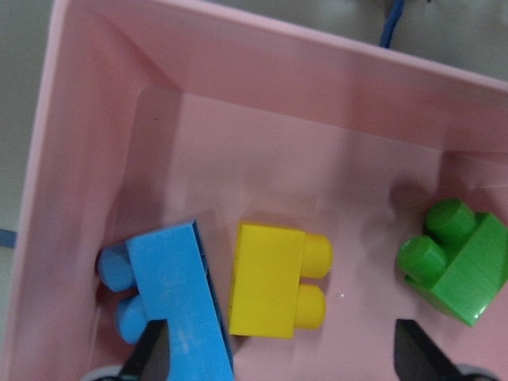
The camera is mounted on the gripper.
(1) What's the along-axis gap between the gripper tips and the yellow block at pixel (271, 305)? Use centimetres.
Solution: Approximately 7.9 centimetres.
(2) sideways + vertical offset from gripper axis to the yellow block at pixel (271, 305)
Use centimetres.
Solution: Left 0.3 centimetres and down 2.6 centimetres.
